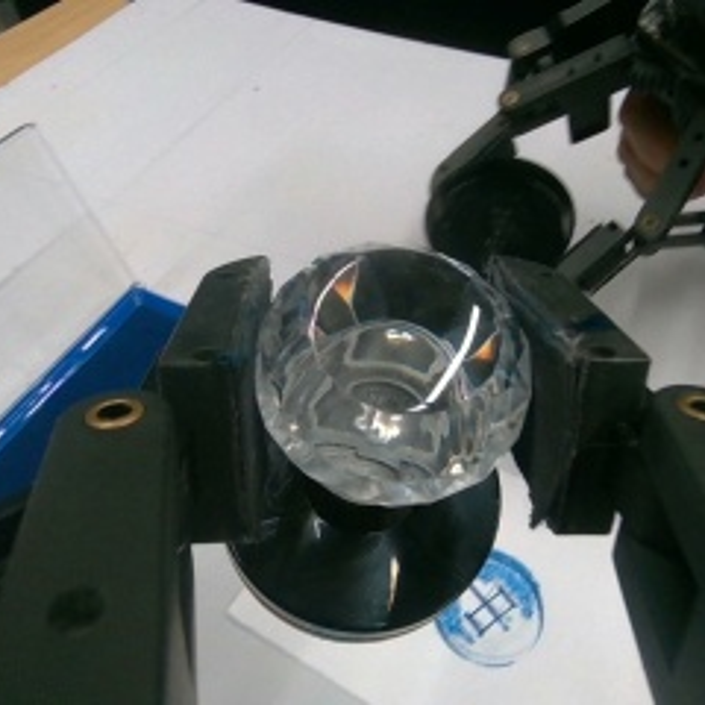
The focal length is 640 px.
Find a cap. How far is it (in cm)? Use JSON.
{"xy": [497, 210], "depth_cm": 23.8}
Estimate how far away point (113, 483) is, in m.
0.066
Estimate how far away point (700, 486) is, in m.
0.064
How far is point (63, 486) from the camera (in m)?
0.065
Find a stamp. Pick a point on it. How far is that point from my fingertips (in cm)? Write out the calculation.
Where the fingertips would meet: at (375, 325), depth ≈ 10.8 cm
Stamp: at (492, 612), depth ≈ 22.7 cm
Ahead = object depth - fingertip depth = 22.7 - 10.8 = 11.9 cm
Right of the fingertips ≈ 4.7 cm
Down from the fingertips ≈ 9.7 cm
Distance = √(ahead² + right² + down²) = √(11.9² + 4.7² + 9.7²) = 16.1 cm
